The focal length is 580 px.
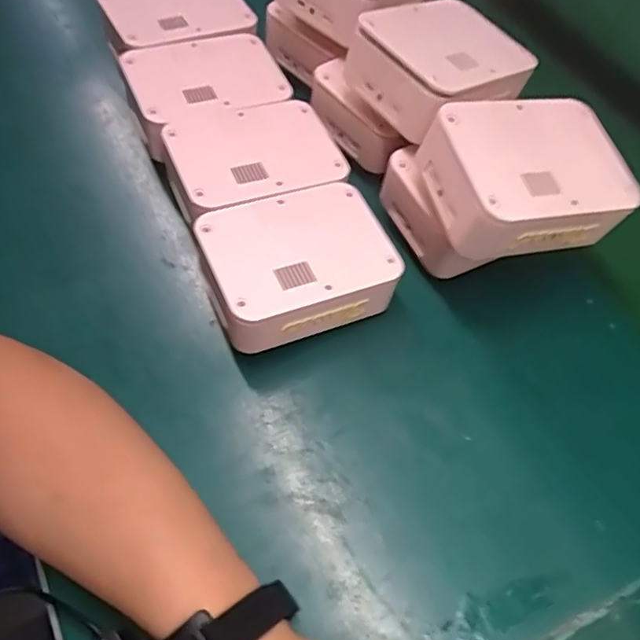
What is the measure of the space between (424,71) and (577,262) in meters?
0.190

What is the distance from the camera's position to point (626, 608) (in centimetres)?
33.8

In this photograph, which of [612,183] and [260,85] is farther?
[260,85]

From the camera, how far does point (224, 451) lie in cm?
38.9

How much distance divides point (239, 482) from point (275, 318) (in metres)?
0.110

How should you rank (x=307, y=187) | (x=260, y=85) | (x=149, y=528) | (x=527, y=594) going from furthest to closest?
(x=260, y=85) > (x=307, y=187) > (x=527, y=594) > (x=149, y=528)

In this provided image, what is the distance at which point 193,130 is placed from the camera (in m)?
0.474

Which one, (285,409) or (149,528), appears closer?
(149,528)

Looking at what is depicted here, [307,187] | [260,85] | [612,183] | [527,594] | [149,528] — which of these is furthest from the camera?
[260,85]

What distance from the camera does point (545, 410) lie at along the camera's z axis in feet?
1.328

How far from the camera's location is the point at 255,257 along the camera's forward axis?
1.320 ft

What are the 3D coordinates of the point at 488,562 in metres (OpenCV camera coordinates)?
(0.103, 0.148, 0.350)

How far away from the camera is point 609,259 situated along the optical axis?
459 mm

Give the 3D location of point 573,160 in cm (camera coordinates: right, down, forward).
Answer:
(16.7, -10.5, 38.4)

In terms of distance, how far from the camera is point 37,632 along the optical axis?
0.412 meters

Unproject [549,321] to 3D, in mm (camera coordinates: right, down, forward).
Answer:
(174, 1, 438)

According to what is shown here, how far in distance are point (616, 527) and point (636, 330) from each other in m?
0.151

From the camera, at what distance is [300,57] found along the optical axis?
0.526m

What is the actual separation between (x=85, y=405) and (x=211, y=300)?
0.456 feet

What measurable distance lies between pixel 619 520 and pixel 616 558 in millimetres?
24

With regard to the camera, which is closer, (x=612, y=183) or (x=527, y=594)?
(x=527, y=594)

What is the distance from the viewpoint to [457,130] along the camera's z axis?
0.371 meters

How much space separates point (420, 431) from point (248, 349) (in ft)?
0.424
